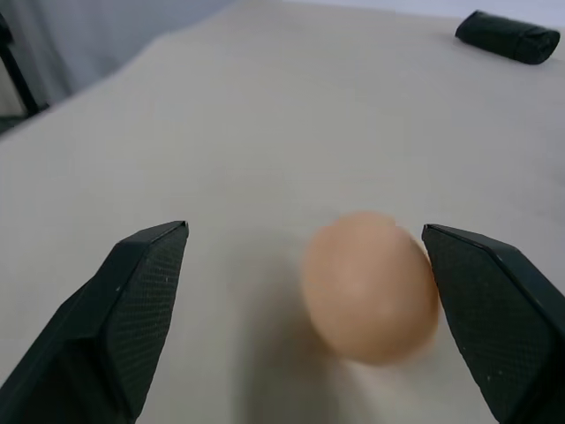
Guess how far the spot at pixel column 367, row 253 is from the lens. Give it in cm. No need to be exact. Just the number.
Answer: 10
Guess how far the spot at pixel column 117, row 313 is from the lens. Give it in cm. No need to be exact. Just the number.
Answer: 6
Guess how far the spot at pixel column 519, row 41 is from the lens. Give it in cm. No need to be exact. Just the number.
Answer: 39
